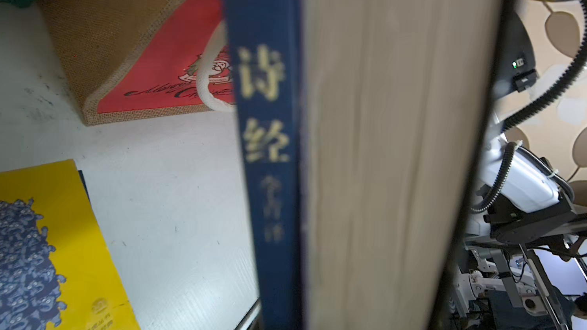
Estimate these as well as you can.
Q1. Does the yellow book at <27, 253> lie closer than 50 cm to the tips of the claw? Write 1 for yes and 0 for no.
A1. 1

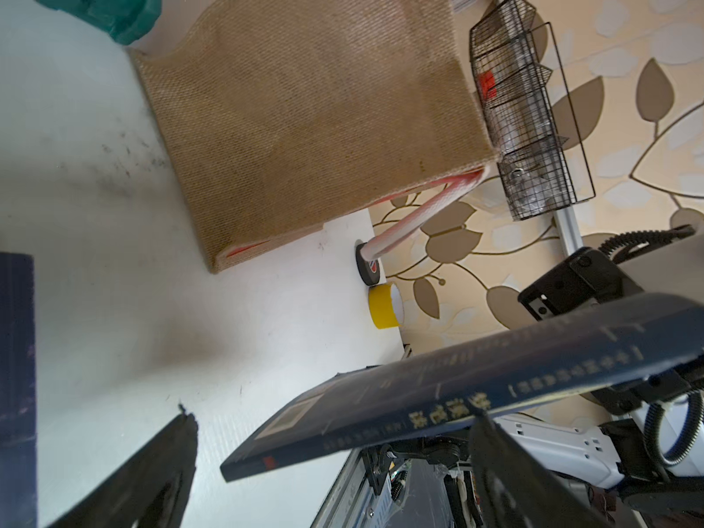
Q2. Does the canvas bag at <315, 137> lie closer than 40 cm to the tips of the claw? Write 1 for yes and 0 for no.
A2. 1

